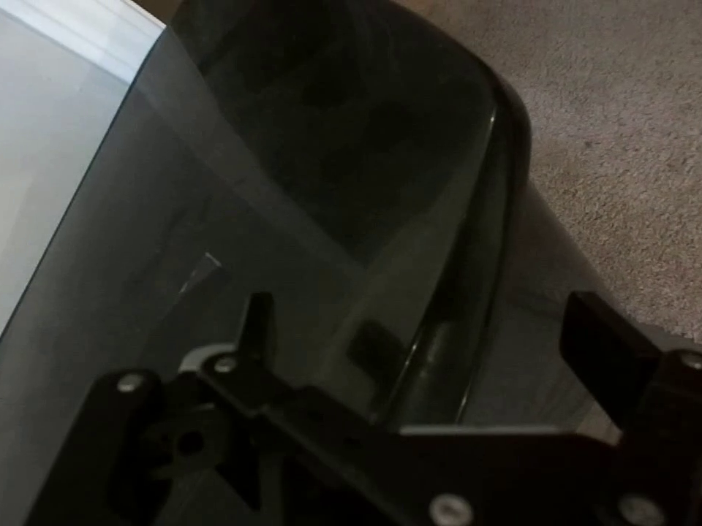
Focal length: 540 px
distance from the lid near <261, 196> to the spot at pixel <148, 313> is roughly 8 centimetres
In this photo, of the spot at pixel <159, 248> and the spot at pixel <315, 394>, the more distant one is the spot at pixel <159, 248>.
In this photo, of the lid near <261, 196> and the spot at pixel <600, 196>, the one closer to the camera is the lid near <261, 196>.
The spot at pixel <504, 157> lies at a distance from the spot at pixel <315, 394> of about 12 centimetres.
The estimated depth of the spot at pixel <504, 157> from the camera is 18 centimetres.
